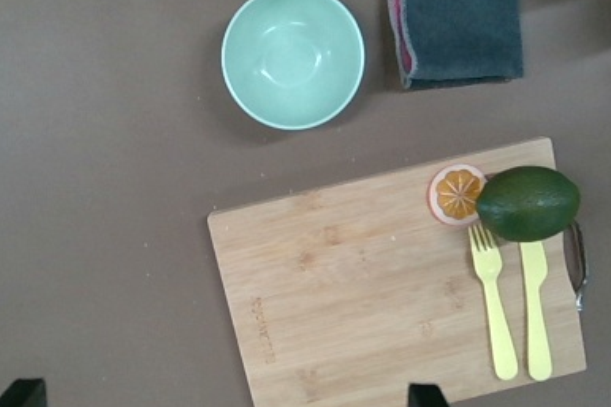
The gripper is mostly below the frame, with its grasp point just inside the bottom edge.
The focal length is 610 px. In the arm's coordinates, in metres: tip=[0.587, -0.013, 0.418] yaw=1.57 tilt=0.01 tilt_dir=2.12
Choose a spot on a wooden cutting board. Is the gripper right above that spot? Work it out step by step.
Wooden cutting board: pixel (355, 292)
Going straight down, the gripper lands at: (253, 189)
Offset right in the image ≈ 0.095 m
Offset up in the image ≈ -0.099 m
Image right, in the arm's axes = (cos(yaw), sin(yaw)) = (cos(1.57), sin(1.57)) = (0.001, 1.000)
Image up, in the arm's axes = (-sin(yaw), cos(yaw)) = (-1.000, 0.001)
Move = offset right · image right + offset up · image up = 0.095 · (0.001, 1.000) + (-0.099) · (-1.000, 0.001) = (0.099, 0.095) m
New position = tip + move = (0.587, -0.013) + (0.099, 0.095) = (0.686, 0.082) m
Distance to move = √(0.099² + 0.095²) = 0.137 m
Lined up (within 0.02 m)? 0.137 ≥ 0.02, so no
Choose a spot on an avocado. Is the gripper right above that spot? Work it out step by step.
Avocado: pixel (527, 203)
Going straight down, the gripper lands at: (253, 189)
Offset right in the image ≈ 0.232 m
Offset up in the image ≈ -0.006 m
Image right, in the arm's axes = (cos(yaw), sin(yaw)) = (cos(1.57), sin(1.57)) = (0.001, 1.000)
Image up, in the arm's axes = (-sin(yaw), cos(yaw)) = (-1.000, 0.001)
Move = offset right · image right + offset up · image up = 0.232 · (0.001, 1.000) + (-0.006) · (-1.000, 0.001) = (0.006, 0.232) m
New position = tip + move = (0.587, -0.013) + (0.006, 0.232) = (0.593, 0.219) m
Distance to move = √(0.006² + 0.232²) = 0.232 m
Lined up (within 0.02 m)? 0.232 ≥ 0.02, so no
